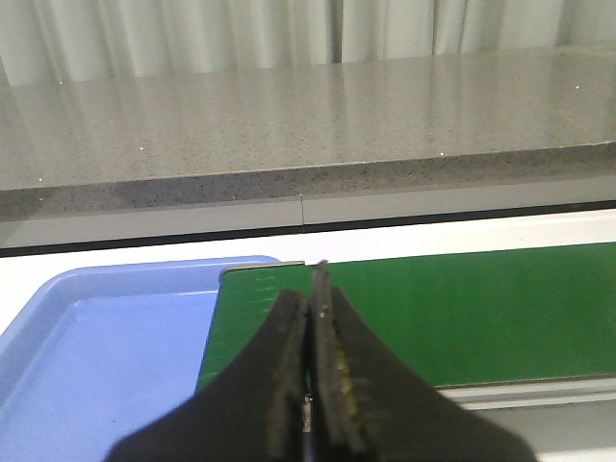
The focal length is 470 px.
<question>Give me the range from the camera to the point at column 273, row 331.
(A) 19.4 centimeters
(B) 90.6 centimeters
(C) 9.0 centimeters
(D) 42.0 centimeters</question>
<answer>C</answer>
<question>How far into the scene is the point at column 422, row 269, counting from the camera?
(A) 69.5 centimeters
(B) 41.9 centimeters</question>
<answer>B</answer>
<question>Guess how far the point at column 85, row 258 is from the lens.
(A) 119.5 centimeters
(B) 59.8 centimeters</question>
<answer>B</answer>
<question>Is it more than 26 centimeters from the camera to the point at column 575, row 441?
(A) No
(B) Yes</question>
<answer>B</answer>
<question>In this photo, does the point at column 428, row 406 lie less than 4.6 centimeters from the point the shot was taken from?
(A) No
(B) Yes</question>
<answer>A</answer>
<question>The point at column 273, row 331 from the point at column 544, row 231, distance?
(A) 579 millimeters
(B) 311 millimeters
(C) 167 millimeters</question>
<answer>A</answer>
